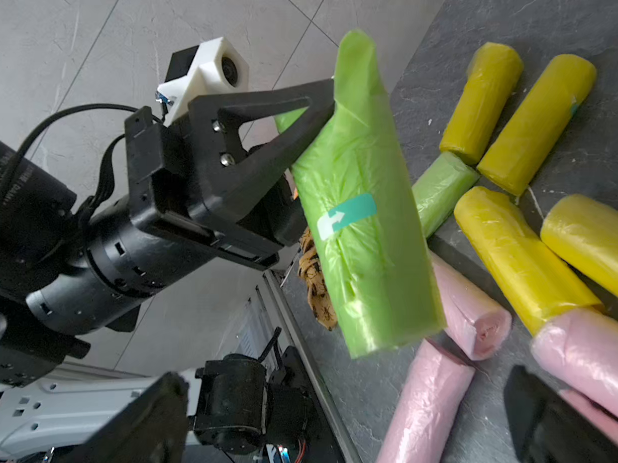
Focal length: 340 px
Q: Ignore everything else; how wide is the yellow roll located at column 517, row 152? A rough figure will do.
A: 46 millimeters.
